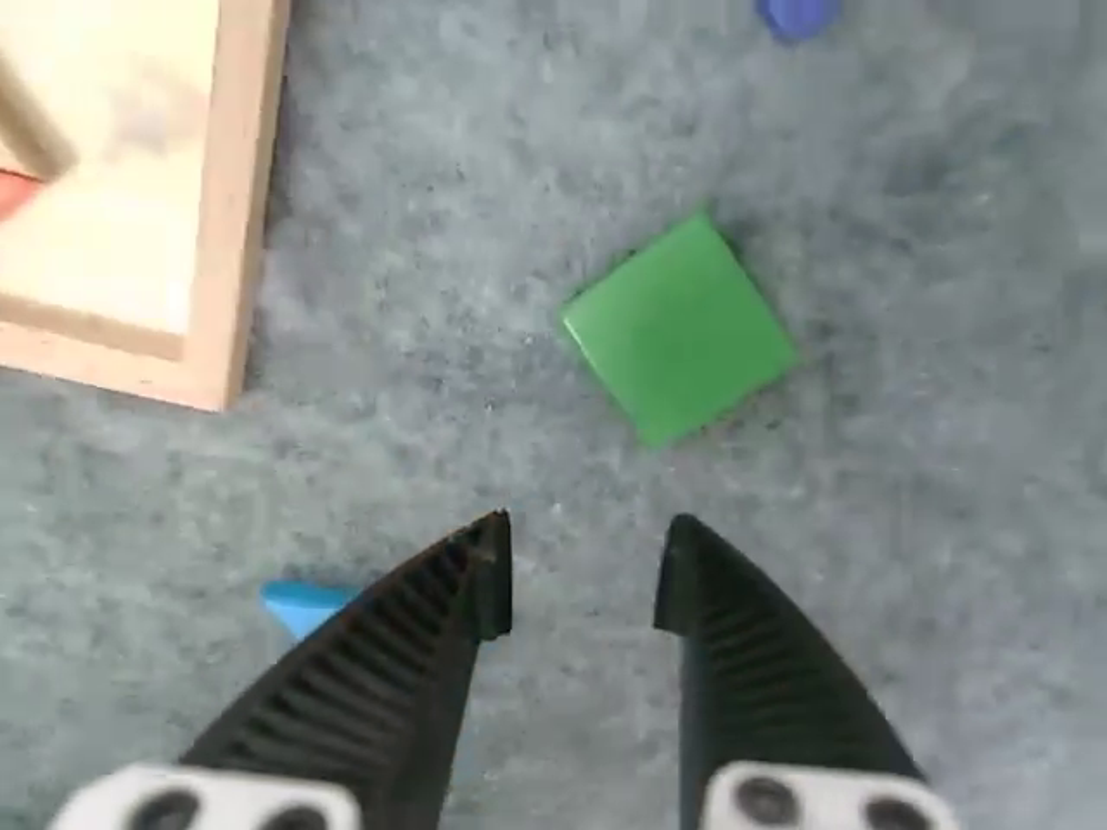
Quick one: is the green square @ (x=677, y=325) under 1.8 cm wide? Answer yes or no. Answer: no
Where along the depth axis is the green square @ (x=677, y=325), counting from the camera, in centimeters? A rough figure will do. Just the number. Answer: 15
